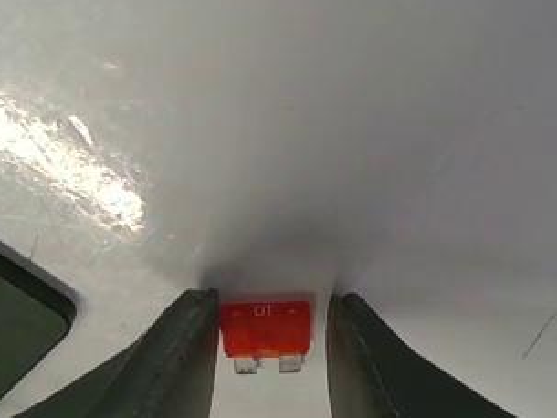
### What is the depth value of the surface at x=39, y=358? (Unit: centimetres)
That's 15.2 centimetres.

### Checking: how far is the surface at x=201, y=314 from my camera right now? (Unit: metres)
I'd estimate 0.123 metres.

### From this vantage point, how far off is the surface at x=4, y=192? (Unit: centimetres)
It's 13.7 centimetres away.

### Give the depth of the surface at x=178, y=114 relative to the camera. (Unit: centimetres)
Estimated at 13.0 centimetres.

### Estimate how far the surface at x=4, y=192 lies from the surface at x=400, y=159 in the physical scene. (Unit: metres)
My estimate is 0.075 metres.

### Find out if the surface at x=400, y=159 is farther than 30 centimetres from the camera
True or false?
false

